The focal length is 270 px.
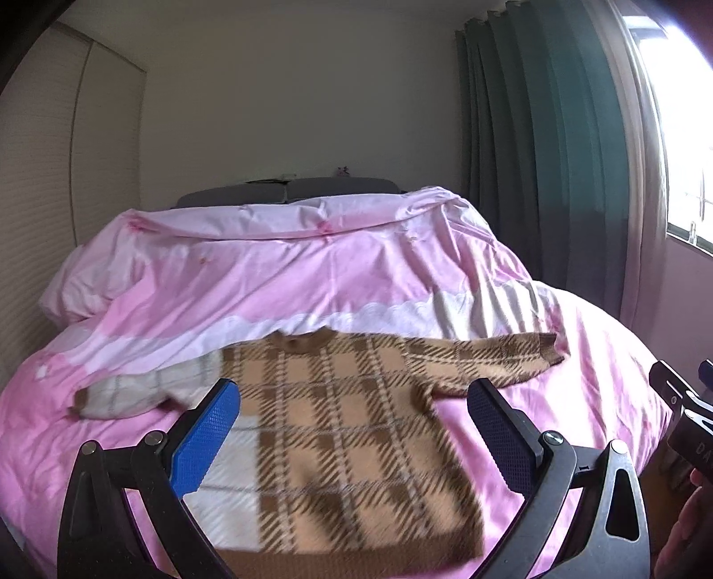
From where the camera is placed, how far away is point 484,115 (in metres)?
1.646

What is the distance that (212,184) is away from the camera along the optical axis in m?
1.974

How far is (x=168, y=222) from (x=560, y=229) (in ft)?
6.201

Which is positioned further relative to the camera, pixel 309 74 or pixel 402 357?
pixel 309 74

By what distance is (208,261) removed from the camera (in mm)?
653

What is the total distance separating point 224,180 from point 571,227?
8.388ft

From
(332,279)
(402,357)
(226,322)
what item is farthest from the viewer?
(332,279)

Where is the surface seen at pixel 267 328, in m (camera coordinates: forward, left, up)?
(0.552, 0.177, -0.052)

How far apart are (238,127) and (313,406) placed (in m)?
2.342

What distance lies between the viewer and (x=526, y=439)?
64mm

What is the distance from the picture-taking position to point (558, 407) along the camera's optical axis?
347 millimetres

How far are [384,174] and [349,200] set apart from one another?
1.757 meters

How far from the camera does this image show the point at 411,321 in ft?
1.831

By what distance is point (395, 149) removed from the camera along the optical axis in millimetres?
2162

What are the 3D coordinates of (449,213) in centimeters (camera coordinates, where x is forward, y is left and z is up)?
(78.0, -29.7, 27.6)

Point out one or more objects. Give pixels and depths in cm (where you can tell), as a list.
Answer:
- pillow (76,285)
- pink duvet (312,276): 64.9 cm
- dark headboard (290,189): 185.8 cm

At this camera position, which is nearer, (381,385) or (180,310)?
(381,385)

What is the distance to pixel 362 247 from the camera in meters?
0.713
